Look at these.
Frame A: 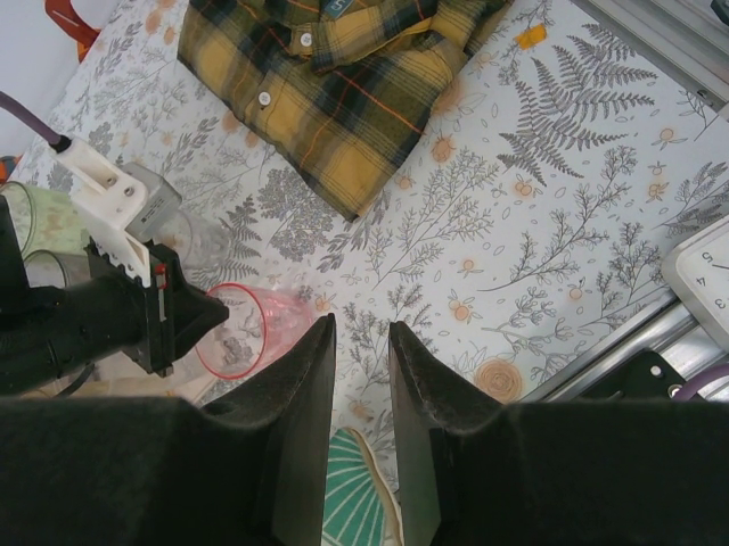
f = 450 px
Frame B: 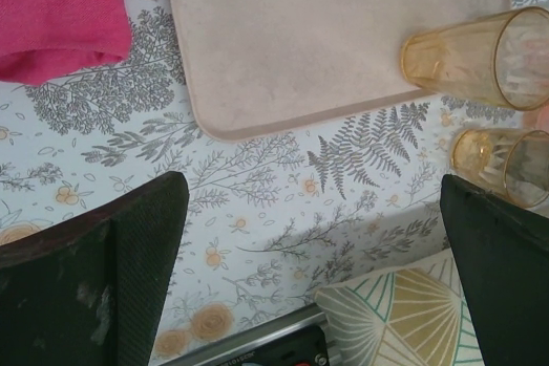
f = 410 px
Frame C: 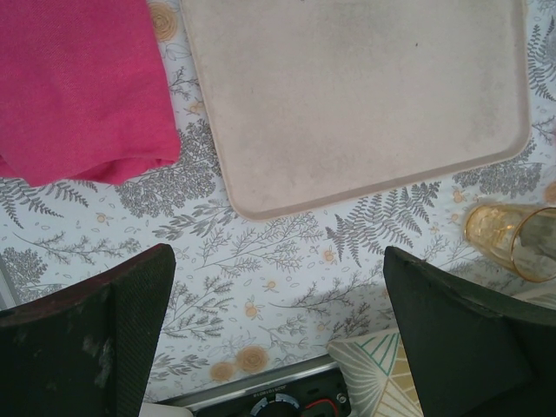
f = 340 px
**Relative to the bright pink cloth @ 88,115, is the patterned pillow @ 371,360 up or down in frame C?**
down

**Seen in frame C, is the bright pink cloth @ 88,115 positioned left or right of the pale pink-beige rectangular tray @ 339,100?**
left

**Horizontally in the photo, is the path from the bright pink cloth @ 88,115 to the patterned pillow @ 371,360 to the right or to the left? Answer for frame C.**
right

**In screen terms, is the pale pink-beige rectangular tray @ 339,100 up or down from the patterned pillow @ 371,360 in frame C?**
up

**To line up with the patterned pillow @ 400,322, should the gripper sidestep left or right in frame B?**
right

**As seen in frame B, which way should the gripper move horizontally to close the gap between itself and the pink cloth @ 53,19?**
left

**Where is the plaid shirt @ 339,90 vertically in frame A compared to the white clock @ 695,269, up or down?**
up

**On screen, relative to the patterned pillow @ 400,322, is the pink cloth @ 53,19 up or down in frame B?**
up

